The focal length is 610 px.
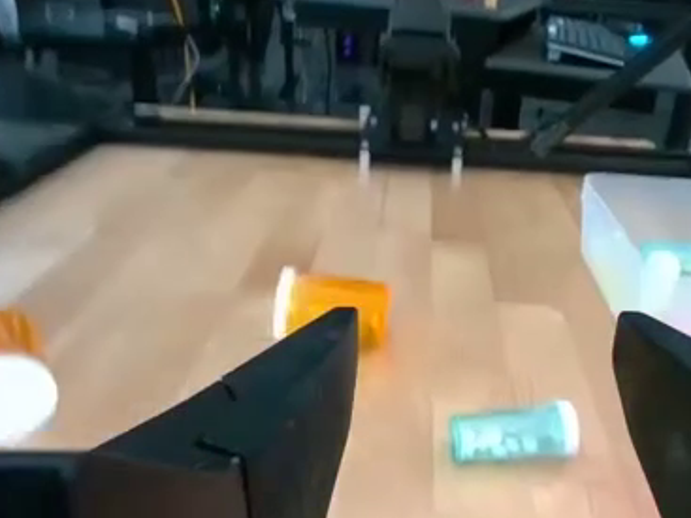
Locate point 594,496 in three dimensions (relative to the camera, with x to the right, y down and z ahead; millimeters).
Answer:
(120, 115, 283)

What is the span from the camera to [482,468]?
303mm

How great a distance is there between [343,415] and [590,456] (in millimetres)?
257

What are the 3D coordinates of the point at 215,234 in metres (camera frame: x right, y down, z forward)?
(-0.109, -0.022, 0.546)

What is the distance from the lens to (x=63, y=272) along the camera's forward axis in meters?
0.482

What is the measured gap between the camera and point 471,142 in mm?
736

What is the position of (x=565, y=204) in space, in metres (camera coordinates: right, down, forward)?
(0.234, -0.058, 0.619)

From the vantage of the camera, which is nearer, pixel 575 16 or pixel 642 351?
pixel 642 351

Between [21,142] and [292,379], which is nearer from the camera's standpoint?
[292,379]

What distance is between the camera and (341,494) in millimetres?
291

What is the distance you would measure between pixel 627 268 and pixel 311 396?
361mm

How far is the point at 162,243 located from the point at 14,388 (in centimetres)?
21.9

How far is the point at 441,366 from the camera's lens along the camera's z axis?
0.376 metres

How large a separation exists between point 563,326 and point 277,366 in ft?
1.208

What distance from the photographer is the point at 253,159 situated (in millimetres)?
730

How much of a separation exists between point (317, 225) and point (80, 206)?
0.721 feet

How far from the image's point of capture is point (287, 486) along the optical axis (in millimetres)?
75

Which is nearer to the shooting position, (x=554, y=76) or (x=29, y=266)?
(x=29, y=266)

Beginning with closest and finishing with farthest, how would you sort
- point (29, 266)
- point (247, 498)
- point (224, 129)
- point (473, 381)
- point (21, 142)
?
point (247, 498) → point (473, 381) → point (29, 266) → point (21, 142) → point (224, 129)

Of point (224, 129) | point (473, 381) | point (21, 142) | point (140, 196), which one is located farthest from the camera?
point (224, 129)

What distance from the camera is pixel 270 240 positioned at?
536mm

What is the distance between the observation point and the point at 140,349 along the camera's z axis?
0.396 m

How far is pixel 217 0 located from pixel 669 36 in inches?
70.71
